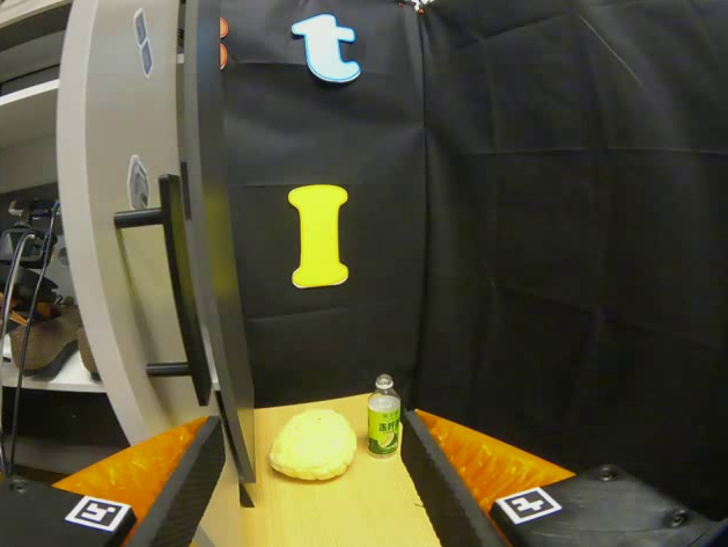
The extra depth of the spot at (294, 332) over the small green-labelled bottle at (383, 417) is 43.7 cm.
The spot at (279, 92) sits 92.8 cm from the camera.
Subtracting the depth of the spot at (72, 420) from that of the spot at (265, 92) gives 39.3 cm.
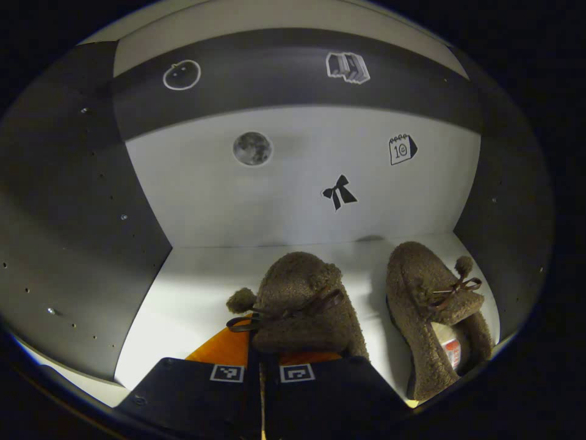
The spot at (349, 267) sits 24.2 cm from the camera.
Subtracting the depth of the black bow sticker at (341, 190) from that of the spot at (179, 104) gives -8.4 cm.
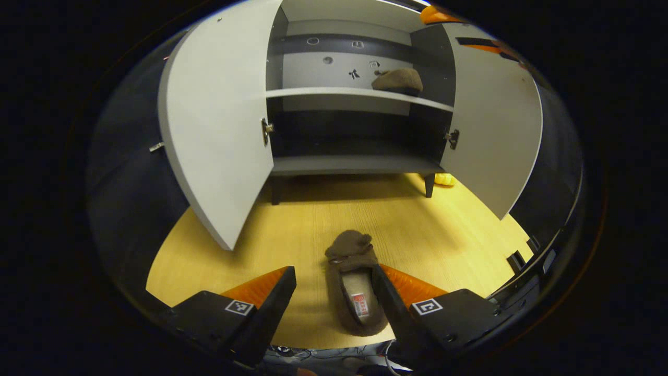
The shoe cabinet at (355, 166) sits 38.4 cm from the camera.
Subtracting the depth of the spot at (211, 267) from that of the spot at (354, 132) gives 34.8 cm.
